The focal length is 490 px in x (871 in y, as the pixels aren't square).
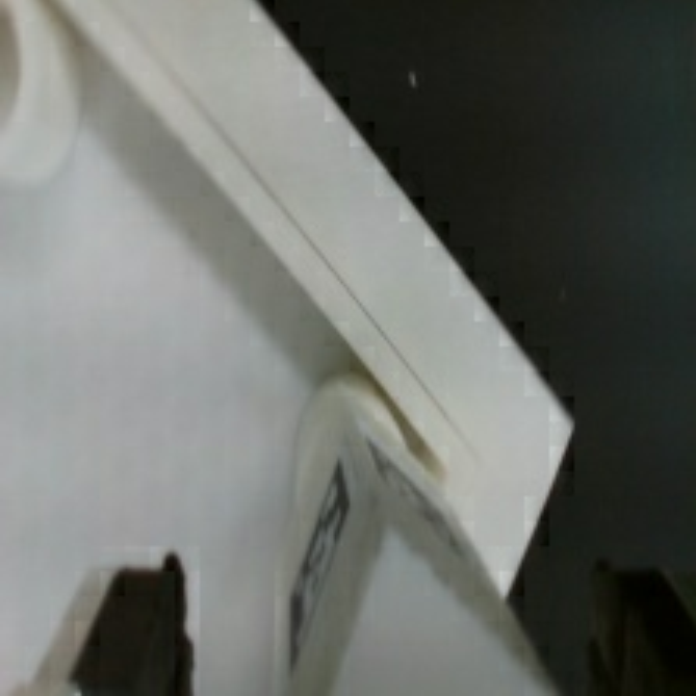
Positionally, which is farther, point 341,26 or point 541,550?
point 541,550

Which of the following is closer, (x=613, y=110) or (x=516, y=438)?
(x=516, y=438)

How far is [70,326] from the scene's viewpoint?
149 millimetres

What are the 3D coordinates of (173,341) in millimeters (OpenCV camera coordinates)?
(-54, -1, 153)

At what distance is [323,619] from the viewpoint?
0.262 feet

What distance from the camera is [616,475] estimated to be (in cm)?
17.6

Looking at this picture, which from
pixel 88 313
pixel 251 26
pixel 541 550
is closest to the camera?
pixel 251 26

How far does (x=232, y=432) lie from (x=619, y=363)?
0.133 m

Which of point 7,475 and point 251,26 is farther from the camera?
point 7,475

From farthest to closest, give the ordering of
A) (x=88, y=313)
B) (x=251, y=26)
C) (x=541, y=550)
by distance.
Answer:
(x=541, y=550), (x=88, y=313), (x=251, y=26)

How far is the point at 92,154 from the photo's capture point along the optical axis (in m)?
0.146

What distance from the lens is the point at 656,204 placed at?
16.9cm

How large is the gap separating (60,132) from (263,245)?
0.192 ft

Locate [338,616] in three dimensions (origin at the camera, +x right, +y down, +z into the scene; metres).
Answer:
(-0.001, 0.023, 0.075)

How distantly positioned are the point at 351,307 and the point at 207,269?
0.161 ft

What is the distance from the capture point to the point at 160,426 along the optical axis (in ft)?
0.505

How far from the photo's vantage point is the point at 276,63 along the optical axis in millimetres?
125

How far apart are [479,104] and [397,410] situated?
0.213 feet

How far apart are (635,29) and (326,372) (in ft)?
0.397

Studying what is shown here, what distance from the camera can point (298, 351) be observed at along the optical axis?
157 millimetres

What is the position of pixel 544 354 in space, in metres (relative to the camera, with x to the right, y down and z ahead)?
(0.067, 0.001, 0.169)

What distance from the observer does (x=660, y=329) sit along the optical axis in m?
0.172
